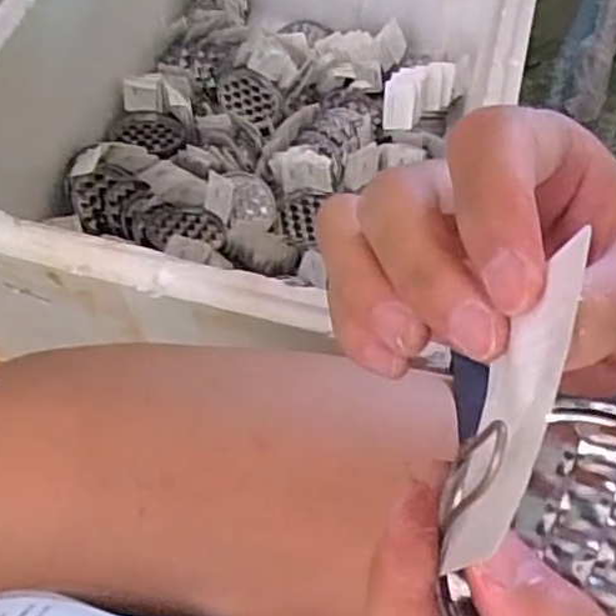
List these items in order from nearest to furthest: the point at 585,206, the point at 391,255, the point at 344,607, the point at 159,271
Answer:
the point at 391,255
the point at 585,206
the point at 344,607
the point at 159,271

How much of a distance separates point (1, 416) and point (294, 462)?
0.114m

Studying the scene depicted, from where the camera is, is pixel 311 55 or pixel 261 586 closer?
pixel 261 586

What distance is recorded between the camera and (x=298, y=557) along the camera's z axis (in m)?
0.311

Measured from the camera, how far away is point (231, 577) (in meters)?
0.307

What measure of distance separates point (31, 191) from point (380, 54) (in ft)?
1.463

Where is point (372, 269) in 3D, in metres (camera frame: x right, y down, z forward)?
(0.017, -0.010, 0.203)

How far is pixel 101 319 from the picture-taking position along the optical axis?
2.099 feet

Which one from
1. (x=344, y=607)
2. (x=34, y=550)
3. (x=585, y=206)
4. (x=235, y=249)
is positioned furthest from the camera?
(x=235, y=249)

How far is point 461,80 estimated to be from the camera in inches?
37.88

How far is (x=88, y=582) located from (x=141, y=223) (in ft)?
1.794

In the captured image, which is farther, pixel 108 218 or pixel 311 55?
pixel 311 55

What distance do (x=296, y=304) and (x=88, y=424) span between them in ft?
0.847

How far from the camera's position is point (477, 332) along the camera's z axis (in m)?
0.180

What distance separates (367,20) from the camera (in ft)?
3.425

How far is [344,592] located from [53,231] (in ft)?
1.176

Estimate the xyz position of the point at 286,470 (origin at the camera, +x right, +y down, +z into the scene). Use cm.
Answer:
(-0.8, 6.4, 31.7)

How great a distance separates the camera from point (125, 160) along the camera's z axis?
0.806 meters

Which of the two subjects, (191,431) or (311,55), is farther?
(311,55)

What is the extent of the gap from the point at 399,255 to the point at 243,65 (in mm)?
829

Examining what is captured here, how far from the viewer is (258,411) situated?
1.080 ft

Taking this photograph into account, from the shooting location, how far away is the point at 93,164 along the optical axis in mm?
797

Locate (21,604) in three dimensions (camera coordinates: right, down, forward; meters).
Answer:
(-0.099, 0.103, 0.286)
